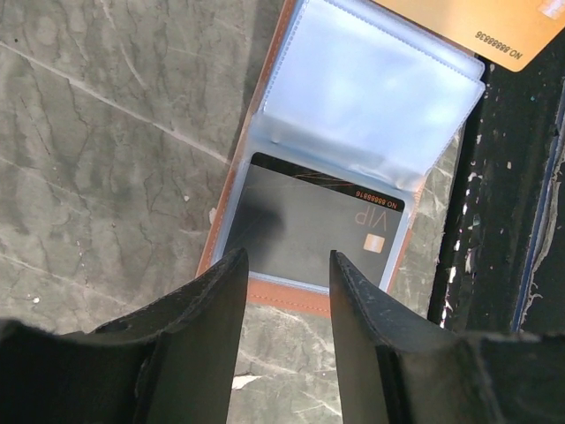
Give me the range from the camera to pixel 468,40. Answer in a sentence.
That's 15.0 cm.
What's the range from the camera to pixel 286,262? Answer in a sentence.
The camera is 18.4 cm from pixel 286,262.
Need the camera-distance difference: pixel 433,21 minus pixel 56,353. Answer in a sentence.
The gap is 10.6 cm.
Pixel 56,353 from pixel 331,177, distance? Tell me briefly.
roughly 15.3 cm
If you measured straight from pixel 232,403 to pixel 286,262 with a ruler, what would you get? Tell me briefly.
Around 8.3 cm.
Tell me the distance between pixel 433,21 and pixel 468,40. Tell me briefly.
approx 1.7 cm
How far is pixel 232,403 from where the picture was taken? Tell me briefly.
Depth: 20.1 cm.
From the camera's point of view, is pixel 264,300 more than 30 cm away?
No.
